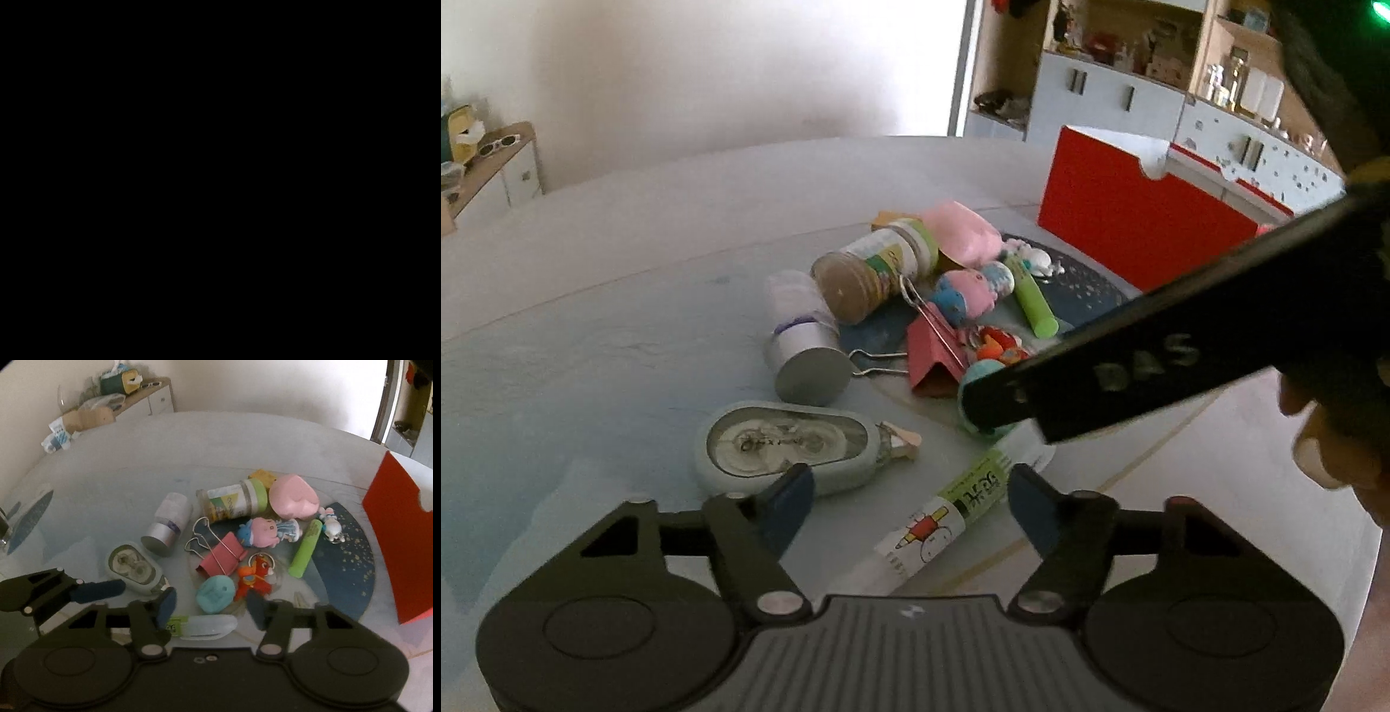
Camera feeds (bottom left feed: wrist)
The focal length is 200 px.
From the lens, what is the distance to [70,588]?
4.68 inches

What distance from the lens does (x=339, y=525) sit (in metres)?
0.20

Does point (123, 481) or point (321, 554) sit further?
point (123, 481)

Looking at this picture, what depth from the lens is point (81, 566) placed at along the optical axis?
0.22 meters

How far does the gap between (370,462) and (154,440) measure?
1.624 ft

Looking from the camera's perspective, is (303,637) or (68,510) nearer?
(303,637)

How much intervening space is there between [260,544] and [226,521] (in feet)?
0.17

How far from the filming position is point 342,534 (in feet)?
0.65

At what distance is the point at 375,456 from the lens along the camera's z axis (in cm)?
34.3

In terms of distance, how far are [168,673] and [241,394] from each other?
45.71 inches

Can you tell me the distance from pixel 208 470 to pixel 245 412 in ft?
2.89

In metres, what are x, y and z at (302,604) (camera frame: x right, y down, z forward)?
(0.080, 0.052, 0.168)

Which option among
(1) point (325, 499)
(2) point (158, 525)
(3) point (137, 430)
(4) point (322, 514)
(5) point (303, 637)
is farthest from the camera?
(3) point (137, 430)

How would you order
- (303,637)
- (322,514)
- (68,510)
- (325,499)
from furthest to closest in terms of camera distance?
1. (68,510)
2. (325,499)
3. (322,514)
4. (303,637)

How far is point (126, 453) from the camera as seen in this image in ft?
1.26

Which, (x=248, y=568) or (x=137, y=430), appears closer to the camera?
(x=248, y=568)

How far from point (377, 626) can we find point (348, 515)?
0.484 feet

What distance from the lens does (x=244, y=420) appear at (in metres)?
0.42

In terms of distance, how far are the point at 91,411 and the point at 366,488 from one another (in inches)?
32.33

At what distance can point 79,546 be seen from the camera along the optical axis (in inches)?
9.54

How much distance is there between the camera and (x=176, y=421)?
0.44 meters

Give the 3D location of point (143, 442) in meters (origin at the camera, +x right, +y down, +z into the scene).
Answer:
(-0.163, -0.237, 0.398)

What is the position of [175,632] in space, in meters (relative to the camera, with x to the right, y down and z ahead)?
(-0.032, 0.070, 0.154)
